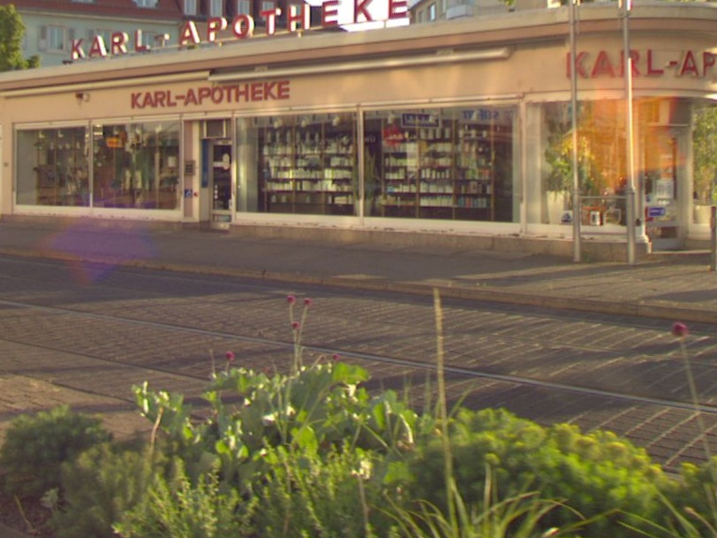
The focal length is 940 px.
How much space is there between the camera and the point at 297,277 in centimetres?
1260

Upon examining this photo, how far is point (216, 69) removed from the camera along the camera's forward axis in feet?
65.8

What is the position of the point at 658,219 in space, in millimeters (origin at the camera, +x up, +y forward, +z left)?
(921, 17802, -5377)

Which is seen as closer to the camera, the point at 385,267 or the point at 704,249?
the point at 385,267

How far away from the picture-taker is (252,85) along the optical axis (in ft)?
64.2

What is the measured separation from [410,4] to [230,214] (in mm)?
6554

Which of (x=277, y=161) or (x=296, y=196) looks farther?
(x=277, y=161)

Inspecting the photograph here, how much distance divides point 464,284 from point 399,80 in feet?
21.6

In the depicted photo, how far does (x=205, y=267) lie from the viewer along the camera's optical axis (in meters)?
13.5

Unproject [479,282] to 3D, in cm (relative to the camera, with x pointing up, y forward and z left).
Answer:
(-15, 1312, -160)

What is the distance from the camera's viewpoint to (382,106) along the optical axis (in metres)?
17.9

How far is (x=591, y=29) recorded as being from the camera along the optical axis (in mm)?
15275

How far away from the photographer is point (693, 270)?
46.0 ft

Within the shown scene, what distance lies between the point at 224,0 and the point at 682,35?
49.6 meters

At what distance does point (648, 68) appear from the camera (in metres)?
15.5

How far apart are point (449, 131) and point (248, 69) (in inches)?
1017

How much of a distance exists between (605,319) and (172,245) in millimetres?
10443

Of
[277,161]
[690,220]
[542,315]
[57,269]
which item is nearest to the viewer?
[542,315]

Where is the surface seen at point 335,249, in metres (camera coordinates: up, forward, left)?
(0.37, 17.58, 0.45)

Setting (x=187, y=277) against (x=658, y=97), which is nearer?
(x=187, y=277)

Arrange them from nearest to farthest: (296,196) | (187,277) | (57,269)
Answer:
(187,277) < (57,269) < (296,196)

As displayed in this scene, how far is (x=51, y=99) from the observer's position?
23.5m

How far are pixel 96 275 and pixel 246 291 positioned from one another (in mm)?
2811
